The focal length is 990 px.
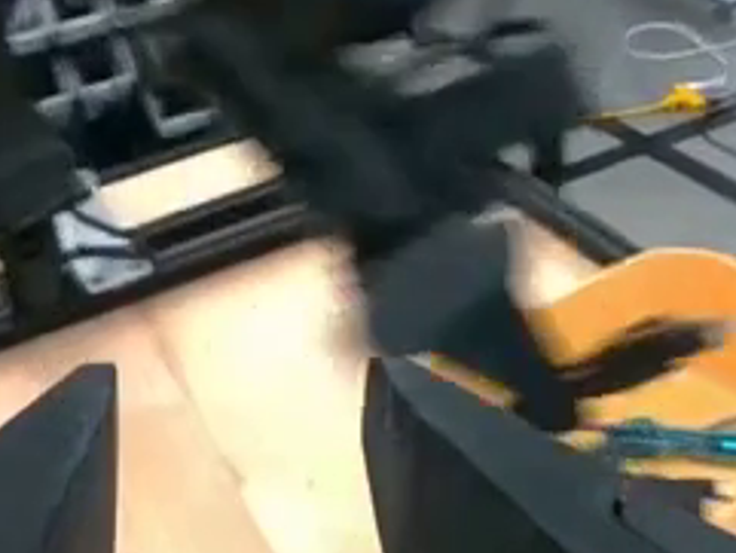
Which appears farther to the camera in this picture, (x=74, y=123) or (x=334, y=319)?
(x=74, y=123)

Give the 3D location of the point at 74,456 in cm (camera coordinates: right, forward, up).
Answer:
(-2.3, 7.6, -1.4)

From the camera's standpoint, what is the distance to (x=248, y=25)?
1.106 ft

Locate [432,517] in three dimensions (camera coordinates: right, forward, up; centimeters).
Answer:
(0.5, 9.0, -2.1)

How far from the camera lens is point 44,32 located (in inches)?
86.70

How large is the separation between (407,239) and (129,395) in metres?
0.352

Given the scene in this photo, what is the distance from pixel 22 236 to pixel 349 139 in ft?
1.325

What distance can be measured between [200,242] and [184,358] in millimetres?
124

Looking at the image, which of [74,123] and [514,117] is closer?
[514,117]

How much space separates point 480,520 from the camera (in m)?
0.081

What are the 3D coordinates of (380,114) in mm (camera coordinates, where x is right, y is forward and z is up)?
(3, 354, 57)

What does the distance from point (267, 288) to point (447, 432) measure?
664 mm

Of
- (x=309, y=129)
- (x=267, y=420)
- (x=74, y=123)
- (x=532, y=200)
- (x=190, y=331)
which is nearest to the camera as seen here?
(x=309, y=129)

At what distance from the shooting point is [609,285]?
0.604 metres

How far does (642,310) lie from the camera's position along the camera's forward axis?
2.038ft

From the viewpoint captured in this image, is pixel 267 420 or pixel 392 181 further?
pixel 267 420

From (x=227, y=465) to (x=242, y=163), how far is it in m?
0.359

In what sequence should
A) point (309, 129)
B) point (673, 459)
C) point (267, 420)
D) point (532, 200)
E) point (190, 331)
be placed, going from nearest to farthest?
1. point (309, 129)
2. point (673, 459)
3. point (267, 420)
4. point (190, 331)
5. point (532, 200)

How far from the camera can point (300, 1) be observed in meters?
0.322

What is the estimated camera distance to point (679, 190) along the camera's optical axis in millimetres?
2431

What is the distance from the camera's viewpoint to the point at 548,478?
0.080m

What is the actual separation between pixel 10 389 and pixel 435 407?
2.074 feet

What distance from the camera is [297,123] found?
35.0 centimetres
